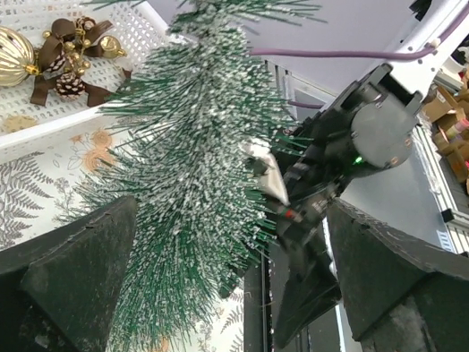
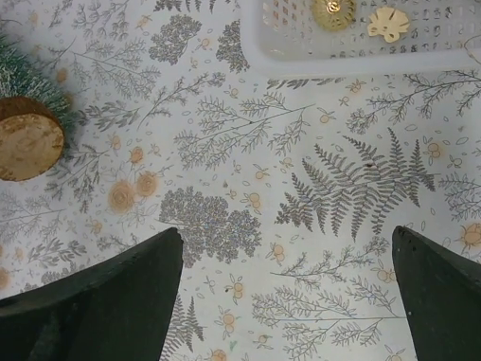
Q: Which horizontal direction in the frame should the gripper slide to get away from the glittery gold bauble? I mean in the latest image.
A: left
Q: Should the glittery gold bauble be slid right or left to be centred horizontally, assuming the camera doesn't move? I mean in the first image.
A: right
